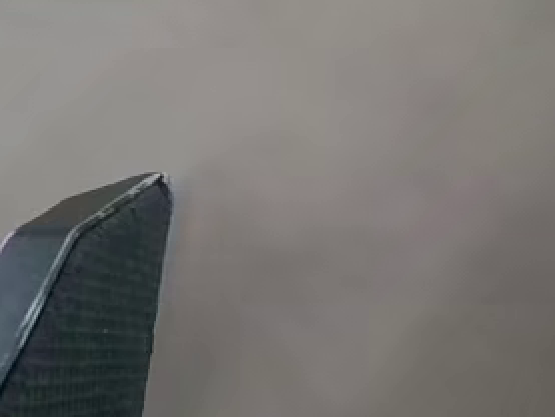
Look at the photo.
Comparing how far the spot at (357,93) and the spot at (511,323) are from the camera, the nearer is the spot at (511,323).
Comparing how far the spot at (35,347) and the spot at (97,85) are from the camera, the nearer is the spot at (35,347).
Comparing how far the spot at (9,325) and the spot at (137,279) are from the camera, the nearer is the spot at (9,325).
The distance between the camera and the spot at (551,381) comes out to 87 mm.
